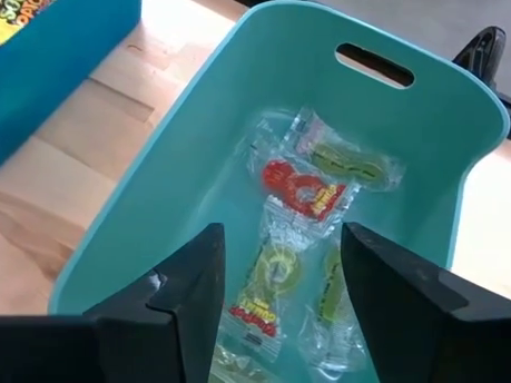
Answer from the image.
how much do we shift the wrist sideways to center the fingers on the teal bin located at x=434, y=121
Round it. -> Right: 9 centimeters
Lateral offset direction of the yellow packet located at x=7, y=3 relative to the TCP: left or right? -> Left
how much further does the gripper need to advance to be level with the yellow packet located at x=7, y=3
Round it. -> Approx. 18 centimeters
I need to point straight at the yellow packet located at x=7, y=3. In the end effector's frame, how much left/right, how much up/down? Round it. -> Left: 18 centimeters, up: 8 centimeters
